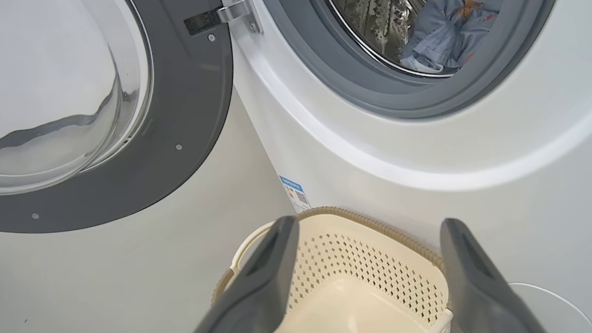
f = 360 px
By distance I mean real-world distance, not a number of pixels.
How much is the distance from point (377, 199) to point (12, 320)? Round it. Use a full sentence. The straight-line distance between point (377, 199) and point (12, 320) is 0.76 meters.
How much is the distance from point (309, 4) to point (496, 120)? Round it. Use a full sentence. The straight-line distance between point (309, 4) and point (496, 120) is 0.26 meters.
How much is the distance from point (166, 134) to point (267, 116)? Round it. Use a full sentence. The straight-line distance between point (166, 134) and point (267, 116) is 0.14 meters.
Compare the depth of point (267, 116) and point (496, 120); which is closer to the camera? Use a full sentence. Weighing point (267, 116) against point (496, 120) for camera distance, the nearer is point (496, 120).
